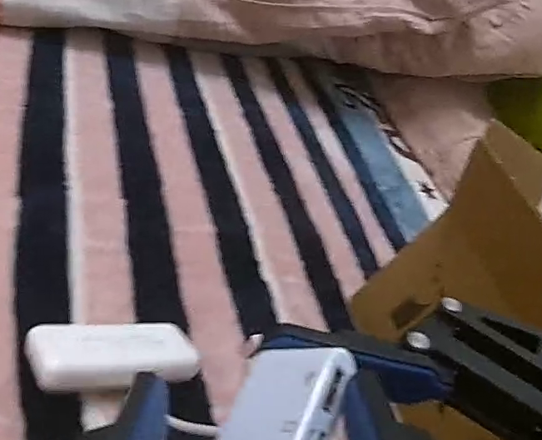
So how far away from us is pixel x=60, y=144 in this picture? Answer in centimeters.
It's roughly 32.0 centimeters from the lens.
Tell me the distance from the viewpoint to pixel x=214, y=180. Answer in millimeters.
390 millimeters from the camera.
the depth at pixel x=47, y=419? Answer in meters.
Roughly 0.199 meters from the viewpoint.
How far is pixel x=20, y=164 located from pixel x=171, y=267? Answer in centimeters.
11.5 centimeters or so.
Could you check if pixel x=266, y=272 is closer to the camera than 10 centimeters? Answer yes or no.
no
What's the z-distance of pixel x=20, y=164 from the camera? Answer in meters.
About 0.287 meters.
